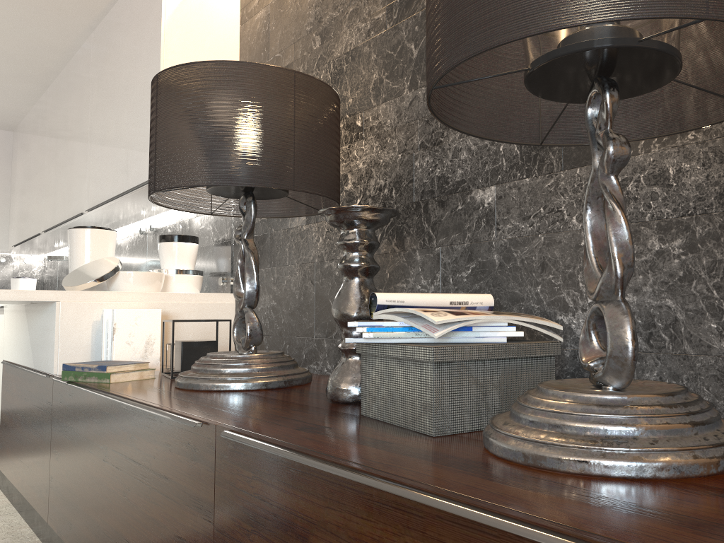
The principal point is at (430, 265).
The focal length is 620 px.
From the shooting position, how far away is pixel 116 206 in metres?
3.23

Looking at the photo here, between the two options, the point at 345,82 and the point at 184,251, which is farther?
the point at 184,251

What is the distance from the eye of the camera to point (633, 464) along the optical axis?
0.80 metres

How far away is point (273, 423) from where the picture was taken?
4.08ft

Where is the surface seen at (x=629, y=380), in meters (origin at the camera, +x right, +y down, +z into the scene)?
(0.31, 0.18, 0.96)

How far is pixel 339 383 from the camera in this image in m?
1.51

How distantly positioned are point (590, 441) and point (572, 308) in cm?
64

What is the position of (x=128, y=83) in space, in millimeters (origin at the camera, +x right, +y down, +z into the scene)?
(-1438, -868, 2963)

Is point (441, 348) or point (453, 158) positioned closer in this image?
point (441, 348)

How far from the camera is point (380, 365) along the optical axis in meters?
1.27

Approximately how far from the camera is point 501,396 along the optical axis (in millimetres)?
1178

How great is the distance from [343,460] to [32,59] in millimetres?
4078

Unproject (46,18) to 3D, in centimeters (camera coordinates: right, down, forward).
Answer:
(-206, -133, 334)

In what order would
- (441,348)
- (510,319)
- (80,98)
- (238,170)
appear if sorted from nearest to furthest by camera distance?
(441,348) → (510,319) → (238,170) → (80,98)

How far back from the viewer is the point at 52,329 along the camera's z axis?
2.34 m

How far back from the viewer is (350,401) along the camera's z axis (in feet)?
4.93

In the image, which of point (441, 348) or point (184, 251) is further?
point (184, 251)

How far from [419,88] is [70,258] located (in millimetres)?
1767

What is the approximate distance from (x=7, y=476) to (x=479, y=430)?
9.16 feet

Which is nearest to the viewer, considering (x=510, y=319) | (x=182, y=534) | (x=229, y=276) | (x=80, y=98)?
(x=510, y=319)

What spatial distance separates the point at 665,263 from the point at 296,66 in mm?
1753

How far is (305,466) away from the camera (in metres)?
0.98

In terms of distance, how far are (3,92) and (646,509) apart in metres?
5.23
